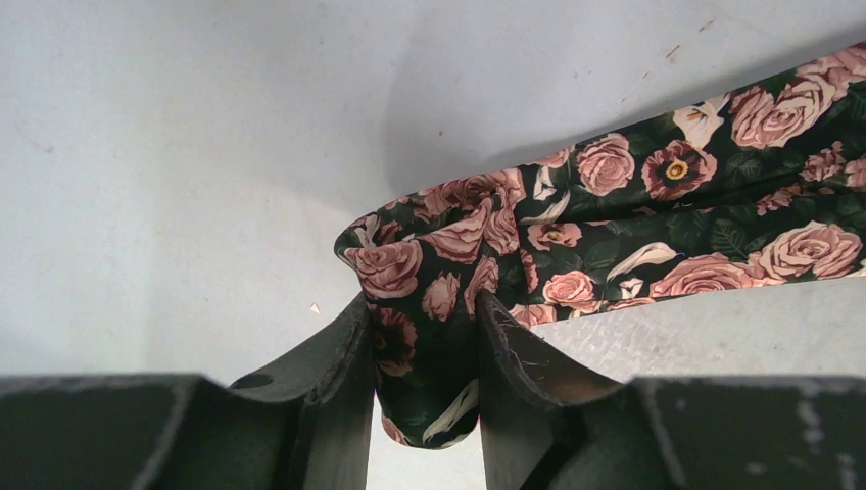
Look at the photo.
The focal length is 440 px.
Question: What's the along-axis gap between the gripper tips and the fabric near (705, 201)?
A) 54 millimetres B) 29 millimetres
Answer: B

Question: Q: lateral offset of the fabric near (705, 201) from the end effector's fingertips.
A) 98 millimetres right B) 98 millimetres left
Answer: A

